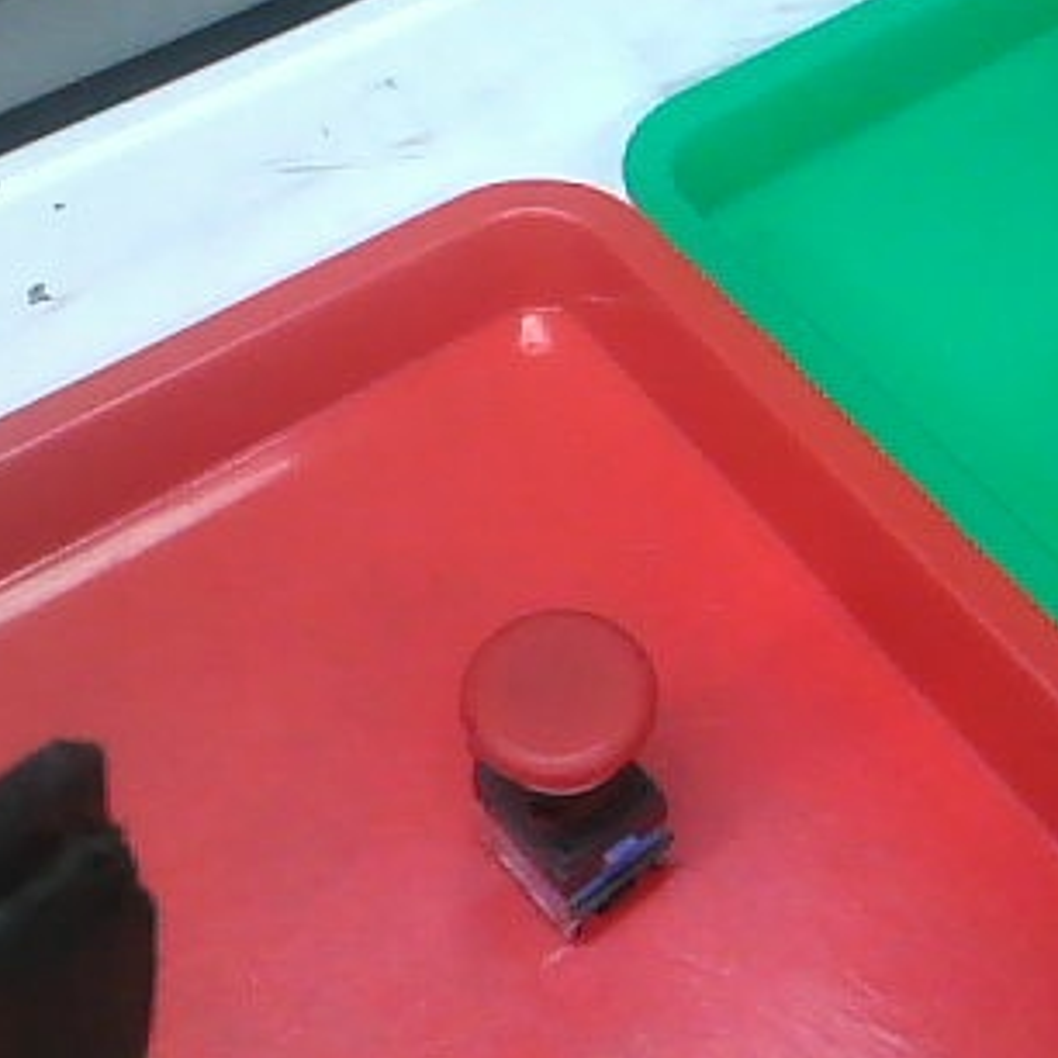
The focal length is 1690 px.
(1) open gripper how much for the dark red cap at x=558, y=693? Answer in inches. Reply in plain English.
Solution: The dark red cap at x=558, y=693 is approximately 1.4 inches in width.
